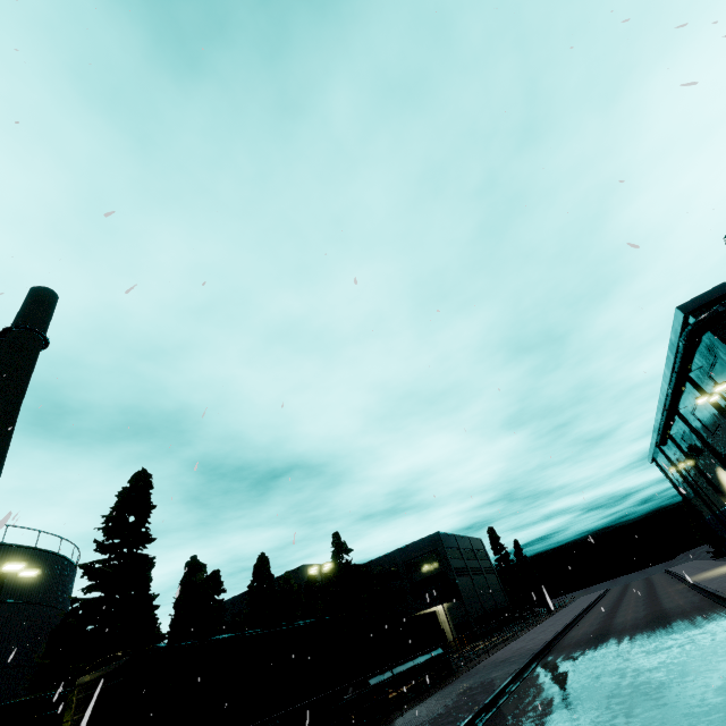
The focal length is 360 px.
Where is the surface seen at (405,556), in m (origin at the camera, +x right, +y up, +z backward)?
(7.34, -33.37, -62.62)

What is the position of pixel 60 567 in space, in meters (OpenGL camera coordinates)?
(-21.07, -14.27, -25.30)

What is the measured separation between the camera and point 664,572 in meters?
70.5

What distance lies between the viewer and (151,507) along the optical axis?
26.8 m

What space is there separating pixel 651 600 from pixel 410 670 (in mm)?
26053

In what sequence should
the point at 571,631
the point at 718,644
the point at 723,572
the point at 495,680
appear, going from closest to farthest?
the point at 718,644 < the point at 495,680 < the point at 571,631 < the point at 723,572

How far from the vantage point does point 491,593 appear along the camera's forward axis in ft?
220

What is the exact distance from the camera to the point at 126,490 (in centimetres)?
2544

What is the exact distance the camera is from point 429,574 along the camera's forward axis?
5938 cm

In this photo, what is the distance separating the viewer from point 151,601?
1658 inches

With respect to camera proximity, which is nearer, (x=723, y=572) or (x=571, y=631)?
(x=571, y=631)

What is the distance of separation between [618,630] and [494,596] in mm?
50196

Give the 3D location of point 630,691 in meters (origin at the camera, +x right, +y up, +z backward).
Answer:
(8.84, -10.87, -12.02)

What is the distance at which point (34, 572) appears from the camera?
17.0 m

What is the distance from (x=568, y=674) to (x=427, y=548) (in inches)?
1862

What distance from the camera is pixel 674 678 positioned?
11789 mm

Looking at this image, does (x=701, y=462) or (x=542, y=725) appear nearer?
(x=542, y=725)

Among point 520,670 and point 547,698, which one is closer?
point 547,698

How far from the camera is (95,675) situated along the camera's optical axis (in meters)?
12.5

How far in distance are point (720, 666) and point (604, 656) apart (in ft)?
28.0

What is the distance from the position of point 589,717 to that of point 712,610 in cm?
1605

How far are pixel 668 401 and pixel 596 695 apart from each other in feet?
106

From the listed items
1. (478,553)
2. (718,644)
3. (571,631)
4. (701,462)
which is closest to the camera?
(718,644)
